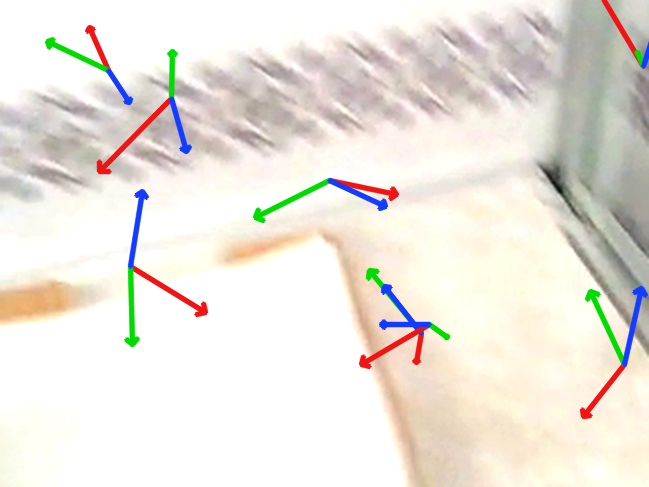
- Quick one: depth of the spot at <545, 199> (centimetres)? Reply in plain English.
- 60.2 cm.
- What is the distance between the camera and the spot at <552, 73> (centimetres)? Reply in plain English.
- The spot at <552, 73> sits about 61.0 cm away.
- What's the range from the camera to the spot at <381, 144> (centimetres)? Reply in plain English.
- Approximately 61.2 cm.
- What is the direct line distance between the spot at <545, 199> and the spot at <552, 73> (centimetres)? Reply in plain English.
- It comes to 8.8 cm.
